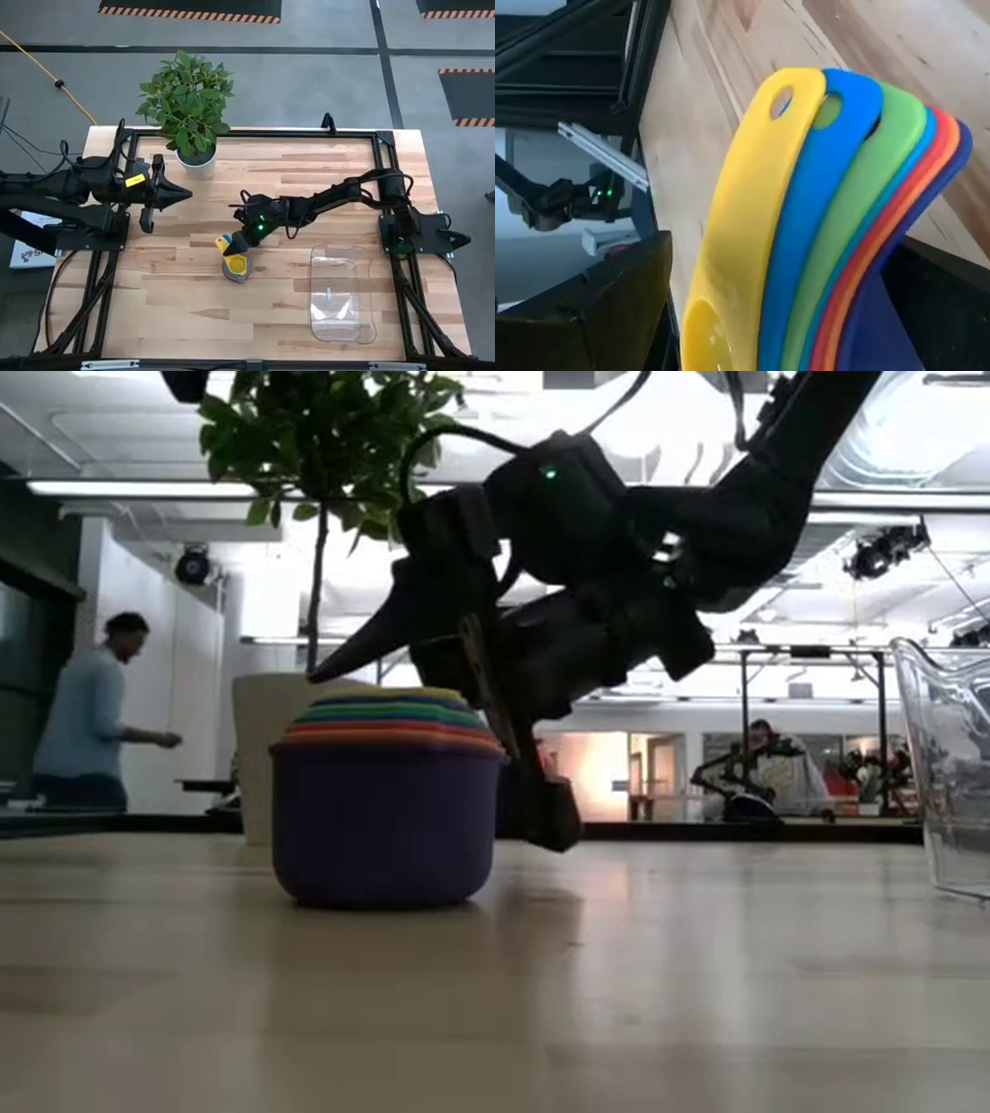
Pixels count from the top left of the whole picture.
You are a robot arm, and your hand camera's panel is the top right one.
Input: Estimate how far from the lens the fan at pixel column 783, row 253 is. Round it. Don't use digits.
Output: eight centimetres
Input: Which has the larger depth value, the spot at column 582, row 61 or the spot at column 514, row 284?
Output: the spot at column 514, row 284
Input: camera distance: the spot at column 529, row 143 less than the spot at column 805, row 260?
Output: no
Input: Quick one: the spot at column 516, row 231 or the spot at column 984, row 193, which is farther out from the camera?
Output: the spot at column 516, row 231
Input: In this picture, how far from the camera is the spot at column 634, row 49? Round it. Don't use digits.
Output: forty-six centimetres
